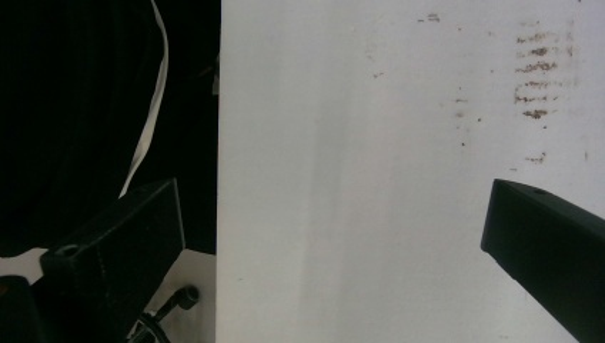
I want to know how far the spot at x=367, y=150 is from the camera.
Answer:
23.5 cm or so.
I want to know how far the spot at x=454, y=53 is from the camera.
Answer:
22.8 cm or so.
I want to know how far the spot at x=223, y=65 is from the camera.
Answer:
24.1 cm or so.
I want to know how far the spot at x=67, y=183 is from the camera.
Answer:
29.1 cm or so.
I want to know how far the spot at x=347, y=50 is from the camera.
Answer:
23.4 cm or so.
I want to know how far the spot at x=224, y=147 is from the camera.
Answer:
24.3 cm or so.
